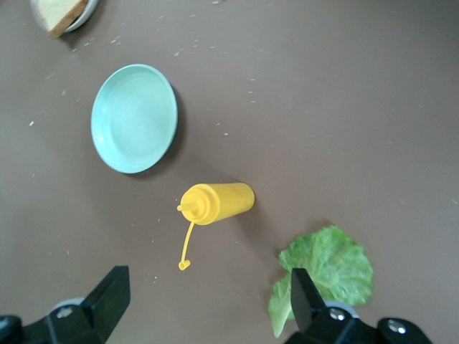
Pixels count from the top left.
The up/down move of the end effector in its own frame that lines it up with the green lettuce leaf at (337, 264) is 8.8 cm down.
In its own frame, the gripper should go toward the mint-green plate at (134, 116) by 17.1 cm left and 12.5 cm up.
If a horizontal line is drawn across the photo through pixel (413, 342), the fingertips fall above it.
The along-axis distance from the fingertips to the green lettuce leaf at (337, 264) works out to 20.0 cm.
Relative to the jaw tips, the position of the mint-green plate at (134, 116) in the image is higher.
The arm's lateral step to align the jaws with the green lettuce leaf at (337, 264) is 15.6 cm right.
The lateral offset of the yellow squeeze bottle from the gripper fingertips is 1.3 cm left.
